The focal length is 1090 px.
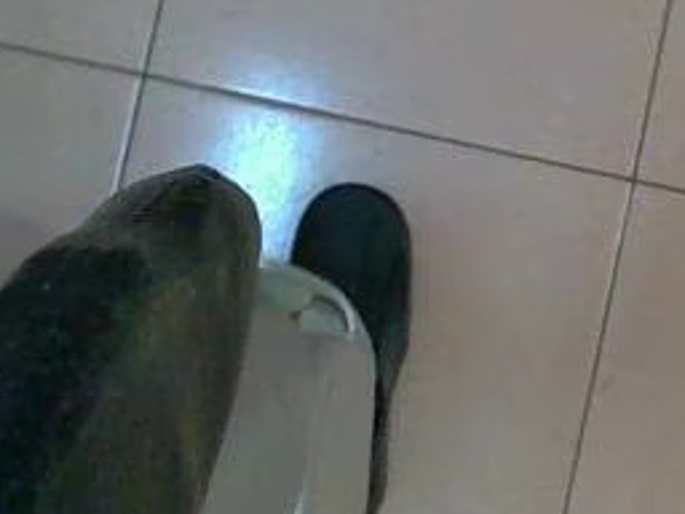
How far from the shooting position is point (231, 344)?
97 millimetres

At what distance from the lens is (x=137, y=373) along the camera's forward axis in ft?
0.239

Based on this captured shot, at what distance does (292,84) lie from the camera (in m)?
0.624

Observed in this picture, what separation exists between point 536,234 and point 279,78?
172 mm

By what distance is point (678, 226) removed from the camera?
614 millimetres

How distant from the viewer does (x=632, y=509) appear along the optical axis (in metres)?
0.631

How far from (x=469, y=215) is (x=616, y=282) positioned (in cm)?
9.4

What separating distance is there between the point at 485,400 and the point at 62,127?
0.286 meters

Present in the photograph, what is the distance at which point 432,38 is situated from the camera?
24.23 inches

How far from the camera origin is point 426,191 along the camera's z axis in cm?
62.4

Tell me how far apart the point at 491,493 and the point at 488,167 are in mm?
190

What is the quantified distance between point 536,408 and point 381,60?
220mm

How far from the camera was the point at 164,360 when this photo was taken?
77 mm

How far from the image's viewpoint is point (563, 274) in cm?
62.2

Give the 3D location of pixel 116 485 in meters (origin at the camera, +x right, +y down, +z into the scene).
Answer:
(-0.014, 0.014, 0.071)

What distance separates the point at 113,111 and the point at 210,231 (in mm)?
560

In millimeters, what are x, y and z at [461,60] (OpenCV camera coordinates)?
(69, -113, 615)

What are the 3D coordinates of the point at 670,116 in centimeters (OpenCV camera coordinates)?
(19.0, -8.1, 60.8)
